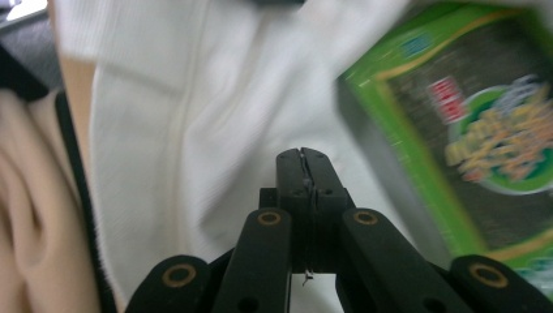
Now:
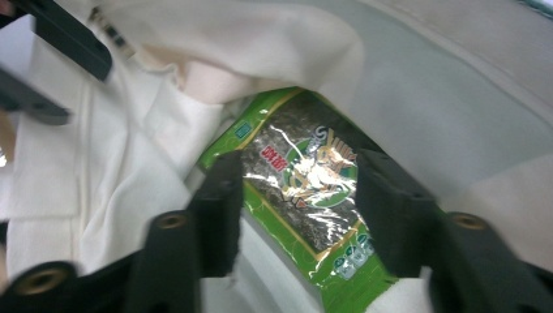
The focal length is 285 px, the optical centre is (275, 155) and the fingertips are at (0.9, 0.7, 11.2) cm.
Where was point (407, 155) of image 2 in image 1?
out of view
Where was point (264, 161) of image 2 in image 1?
[432, 99]
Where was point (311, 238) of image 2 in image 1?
[482, 226]
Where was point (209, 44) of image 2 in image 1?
out of view
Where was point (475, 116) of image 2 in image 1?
out of view
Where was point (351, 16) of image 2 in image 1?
out of view
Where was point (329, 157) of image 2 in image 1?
[531, 123]
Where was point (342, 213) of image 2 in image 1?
[534, 208]
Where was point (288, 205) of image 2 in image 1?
[452, 173]
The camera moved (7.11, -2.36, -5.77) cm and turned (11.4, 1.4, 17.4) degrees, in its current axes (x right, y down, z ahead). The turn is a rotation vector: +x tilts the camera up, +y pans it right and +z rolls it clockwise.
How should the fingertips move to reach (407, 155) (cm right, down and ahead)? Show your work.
Match in image 1: out of view, so can't triangulate
Depth ≈ 17.5 cm
Right of the camera = (x - centre x) × depth / focal length = (407 - 275) × 17.5 / 285 = 8.1 cm
Down from the camera = (y - centre y) × depth / focal length = (155 - 155) × 17.5 / 285 = 0.0 cm
From the fingertips = (right, down, depth) - fingertips = (8.1, 0.0, 17.5) - (0.9, 0.7, 11.2) = (7.2, -0.7, 6.3) cm
Between the fingers? no
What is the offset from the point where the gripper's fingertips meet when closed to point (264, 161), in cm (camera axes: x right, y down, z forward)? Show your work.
Match in image 1: (432, 99)
Lens distortion: small
With the camera's turn undone = (432, 99) rotated by (-11.4, -1.4, -17.4) degrees = (404, 115)
Shift in x = 404 - 264 = 140 px
Pixels from centre = 404 - 275 = 129 px
Depth = (focal length × move right - pixels from centre × move ahead) / shift = (285 × 7.11 - 129 × (-5.77)) / 140 = (2026.35 - (-744.33)) / 140 = 2770.68 / 140 = 19.8 cm
Right of the camera = (x - centre x) × depth / focal length = (264 - 275) × 19.8 / 285 = -0.8 cm
Down from the camera = (y - centre y) × depth / focal length = (161 - 155) × 19.8 / 285 = 0.4 cm
From the fingertips = (right, down, depth) - fingertips = (-0.8, 0.4, 19.8) - (0.9, 0.7, 11.2) = (-1.7, -0.3, 8.6) cm
Between the fingers? no
